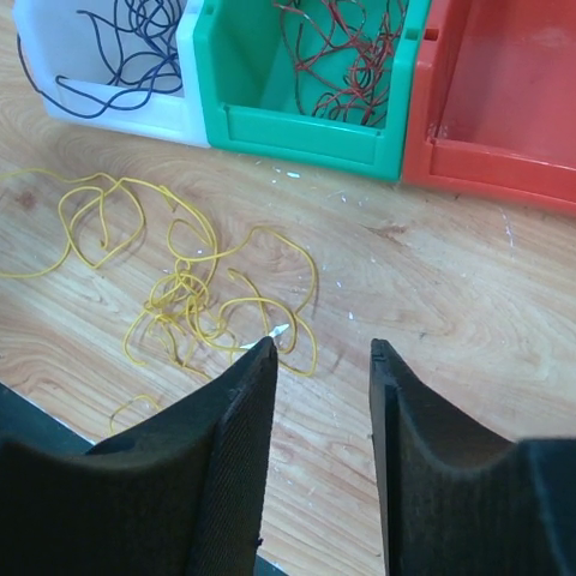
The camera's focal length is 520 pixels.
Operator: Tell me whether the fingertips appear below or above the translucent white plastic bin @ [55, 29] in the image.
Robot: below
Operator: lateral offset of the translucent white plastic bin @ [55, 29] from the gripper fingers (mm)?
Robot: 174 millimeters to the left
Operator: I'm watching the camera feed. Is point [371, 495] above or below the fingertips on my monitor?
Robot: below
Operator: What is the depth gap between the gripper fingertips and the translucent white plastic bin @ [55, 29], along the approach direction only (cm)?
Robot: 24.2 centimeters
